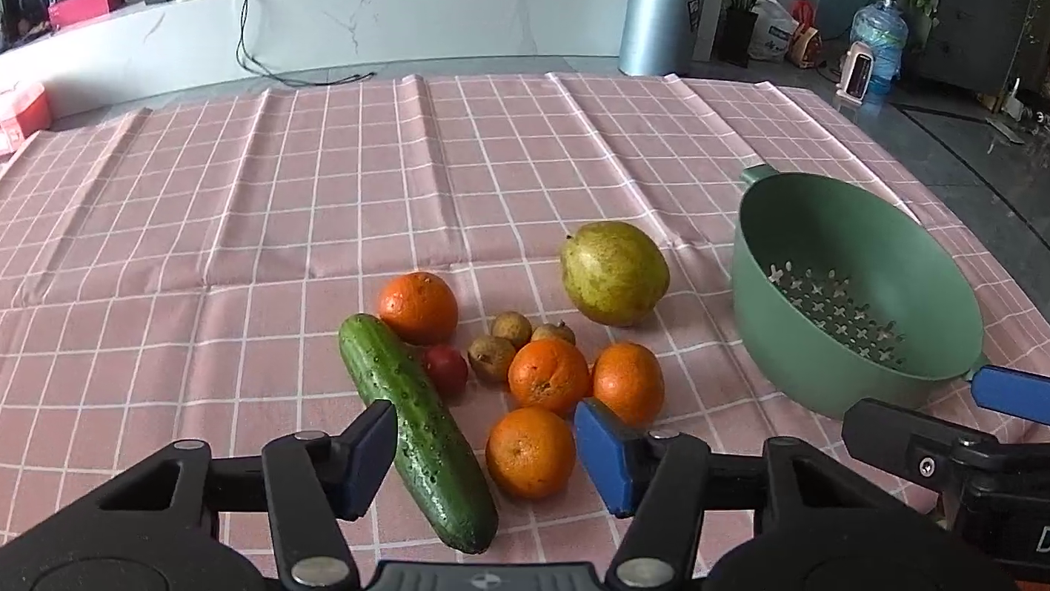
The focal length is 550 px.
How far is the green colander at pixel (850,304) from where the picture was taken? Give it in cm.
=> 37.5 centimeters
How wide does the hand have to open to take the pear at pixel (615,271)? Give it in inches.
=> 2.4 inches
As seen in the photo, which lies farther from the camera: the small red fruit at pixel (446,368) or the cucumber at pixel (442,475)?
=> the small red fruit
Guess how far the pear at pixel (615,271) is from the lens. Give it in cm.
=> 31.8 centimeters
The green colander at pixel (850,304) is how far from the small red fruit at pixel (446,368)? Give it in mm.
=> 325 millimeters
